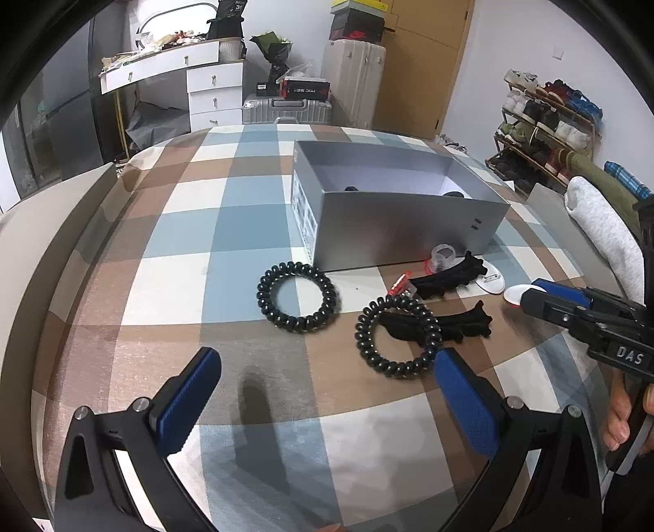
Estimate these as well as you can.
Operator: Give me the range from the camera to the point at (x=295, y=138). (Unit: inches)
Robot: 14.3 inches
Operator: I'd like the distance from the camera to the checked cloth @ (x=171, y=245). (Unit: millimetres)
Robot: 178 millimetres
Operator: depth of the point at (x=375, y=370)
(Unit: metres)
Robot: 0.137 metres
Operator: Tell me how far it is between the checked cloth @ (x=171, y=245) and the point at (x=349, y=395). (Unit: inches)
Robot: 6.9 inches
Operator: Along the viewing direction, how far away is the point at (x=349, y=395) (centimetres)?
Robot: 12.5 centimetres
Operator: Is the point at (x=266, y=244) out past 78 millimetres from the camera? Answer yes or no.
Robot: Yes
